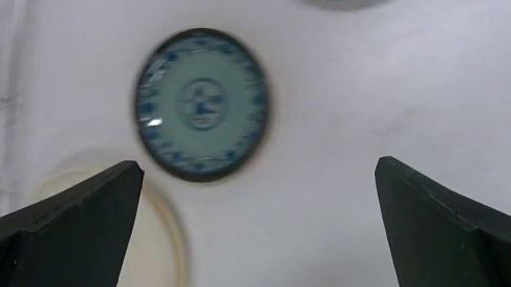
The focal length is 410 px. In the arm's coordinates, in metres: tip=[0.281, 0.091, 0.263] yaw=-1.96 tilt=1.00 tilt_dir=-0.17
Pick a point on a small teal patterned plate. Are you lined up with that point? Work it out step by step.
Small teal patterned plate: at (203, 103)
Spot straight below the gripper: (351, 157)
Error right in the image: about -0.143 m
Error up in the image: about 0.054 m
Image right, in the arm's axes = (cos(yaw), sin(yaw)) = (cos(-1.96), sin(-1.96)) = (-0.379, -0.925)
Image up, in the arm's axes = (-sin(yaw), cos(yaw)) = (0.925, -0.379)
Move = error right * image right + error up * image up = -0.143 * (-0.379, -0.925) + 0.054 * (0.925, -0.379) = (0.104, 0.112) m
New position = tip + move = (0.281, 0.091) + (0.104, 0.112) = (0.385, 0.203) m
Distance to move = sqrt(0.104^2 + 0.112^2) = 0.153 m
Lined up (within 0.02 m)? 0.153 >= 0.02, so no
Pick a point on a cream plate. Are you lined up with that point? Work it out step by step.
Cream plate: at (157, 277)
Spot straight below the gripper: (351, 157)
Error right in the image: about -0.203 m
Error up in the image: about -0.124 m
Image right, in the arm's axes = (cos(yaw), sin(yaw)) = (cos(-1.96), sin(-1.96)) = (-0.379, -0.925)
Image up, in the arm's axes = (-sin(yaw), cos(yaw)) = (0.925, -0.379)
Move = error right * image right + error up * image up = -0.203 * (-0.379, -0.925) + (-0.124) * (0.925, -0.379) = (-0.038, 0.235) m
New position = tip + move = (0.281, 0.091) + (-0.038, 0.235) = (0.243, 0.326) m
Distance to move = sqrt((-0.038)^2 + 0.235^2) = 0.238 m
Lined up (within 0.02 m)? 0.238 >= 0.02, so no
